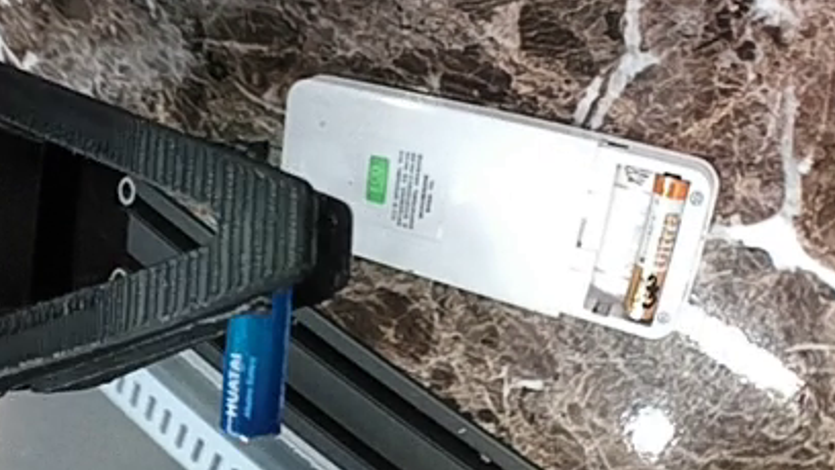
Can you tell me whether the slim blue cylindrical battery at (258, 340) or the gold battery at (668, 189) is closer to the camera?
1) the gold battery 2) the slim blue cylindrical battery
2
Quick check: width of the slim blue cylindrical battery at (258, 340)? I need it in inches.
0.4 inches
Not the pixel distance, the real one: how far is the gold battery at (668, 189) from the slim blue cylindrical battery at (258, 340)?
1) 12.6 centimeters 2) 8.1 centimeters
1
